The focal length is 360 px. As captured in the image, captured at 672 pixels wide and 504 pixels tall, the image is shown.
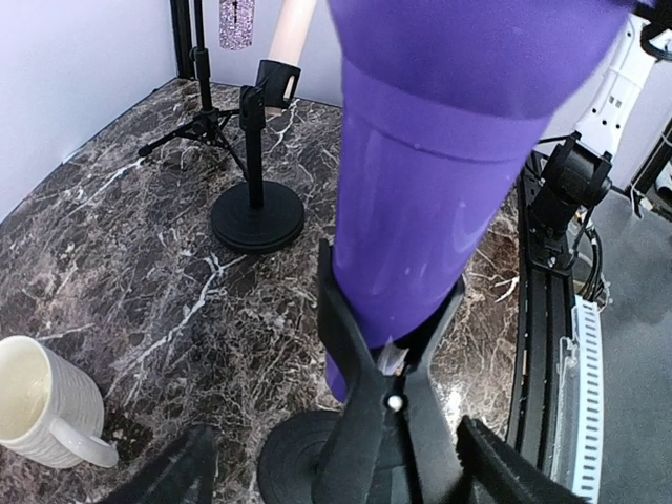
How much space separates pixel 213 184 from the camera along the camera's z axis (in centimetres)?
46.0

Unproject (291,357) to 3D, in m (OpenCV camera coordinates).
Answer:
(-0.033, 0.095, 0.322)

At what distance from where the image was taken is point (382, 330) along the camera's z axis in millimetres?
96

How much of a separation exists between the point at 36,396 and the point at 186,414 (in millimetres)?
150

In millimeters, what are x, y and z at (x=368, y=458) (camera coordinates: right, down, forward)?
(9, 47, 73)

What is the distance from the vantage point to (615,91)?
11.49 inches

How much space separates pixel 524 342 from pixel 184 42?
0.84 meters

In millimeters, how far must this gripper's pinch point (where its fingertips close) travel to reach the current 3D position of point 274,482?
201

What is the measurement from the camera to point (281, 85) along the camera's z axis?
31.9cm

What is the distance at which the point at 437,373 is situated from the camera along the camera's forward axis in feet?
1.05

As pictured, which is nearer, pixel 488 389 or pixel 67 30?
pixel 488 389

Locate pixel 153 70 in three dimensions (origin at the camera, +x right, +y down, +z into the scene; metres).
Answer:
(-0.368, -0.388, 0.637)

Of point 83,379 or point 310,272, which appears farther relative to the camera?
point 310,272

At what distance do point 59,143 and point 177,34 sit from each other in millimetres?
358

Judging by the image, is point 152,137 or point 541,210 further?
point 152,137

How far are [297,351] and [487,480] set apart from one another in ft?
0.88

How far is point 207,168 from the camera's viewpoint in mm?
480

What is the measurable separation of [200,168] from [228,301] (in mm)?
225

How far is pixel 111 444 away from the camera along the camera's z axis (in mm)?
247

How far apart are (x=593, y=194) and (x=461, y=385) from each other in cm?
28.1

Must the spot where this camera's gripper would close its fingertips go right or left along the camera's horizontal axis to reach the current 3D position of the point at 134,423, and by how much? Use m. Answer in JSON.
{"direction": "left", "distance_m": 0.173}

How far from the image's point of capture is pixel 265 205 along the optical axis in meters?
0.41

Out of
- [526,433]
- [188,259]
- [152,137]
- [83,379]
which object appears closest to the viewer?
[83,379]

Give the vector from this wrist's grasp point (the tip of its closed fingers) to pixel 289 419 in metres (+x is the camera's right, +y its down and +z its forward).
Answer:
(-0.035, 0.085, 0.188)

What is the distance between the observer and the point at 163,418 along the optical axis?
271mm

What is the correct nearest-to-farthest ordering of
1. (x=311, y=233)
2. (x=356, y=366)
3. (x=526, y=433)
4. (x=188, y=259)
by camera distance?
(x=356, y=366) → (x=526, y=433) → (x=188, y=259) → (x=311, y=233)

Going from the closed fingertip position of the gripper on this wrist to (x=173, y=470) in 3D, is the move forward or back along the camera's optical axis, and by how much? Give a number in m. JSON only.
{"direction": "back", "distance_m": 0.026}
